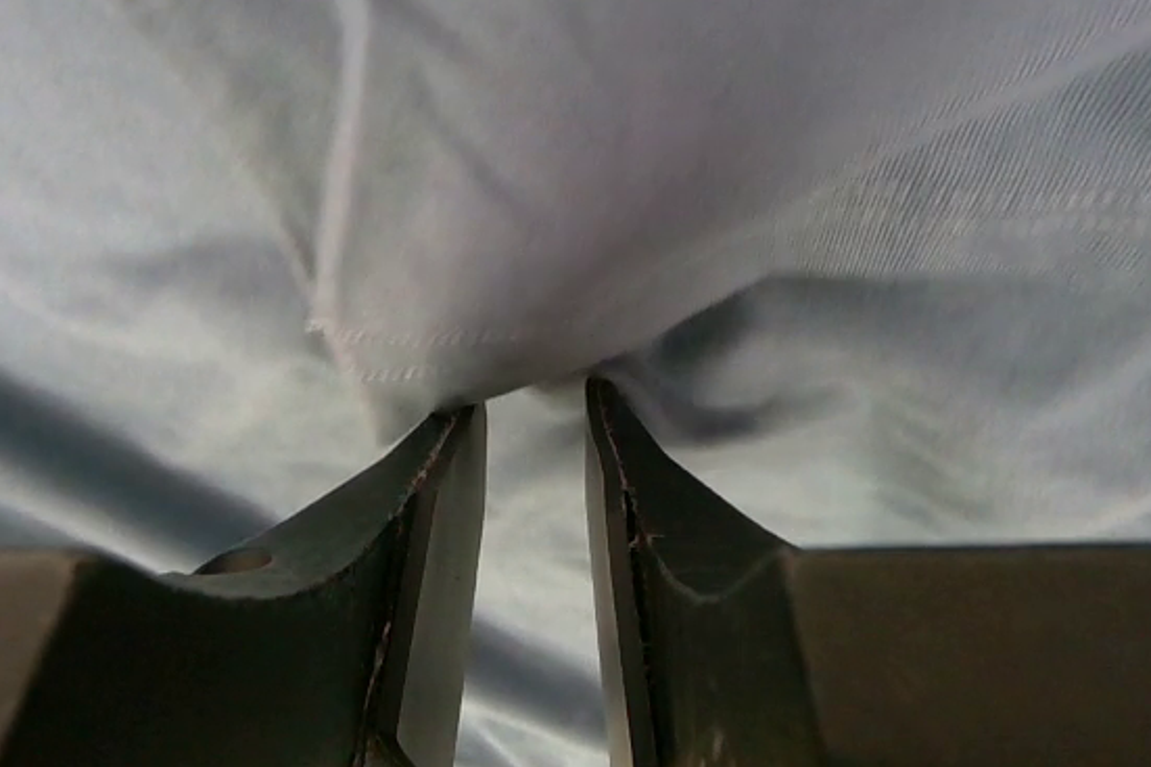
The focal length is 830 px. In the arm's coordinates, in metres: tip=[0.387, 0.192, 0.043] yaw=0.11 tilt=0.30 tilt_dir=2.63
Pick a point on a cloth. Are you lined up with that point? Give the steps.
Cloth: at (331, 109)
Where the gripper would land: (542, 377)
Error right in the image ≈ -0.036 m
Error up in the image ≈ 0.048 m
Image right, in the arm's axes = (cos(yaw), sin(yaw)) = (cos(0.11), sin(0.11)) = (0.994, 0.110)
Image up, in the arm's axes = (-sin(yaw), cos(yaw)) = (-0.110, 0.994)
Move = error right * image right + error up * image up = -0.036 * (0.994, 0.110) + 0.048 * (-0.110, 0.994) = (-0.041, 0.044) m
New position = tip + move = (0.387, 0.192) + (-0.041, 0.044) = (0.346, 0.236) m
Length of the move = sqrt((-0.041)^2 + 0.044^2) = 0.060 m
Lined up (within 0.02 m)? 0.060 >= 0.02, so no
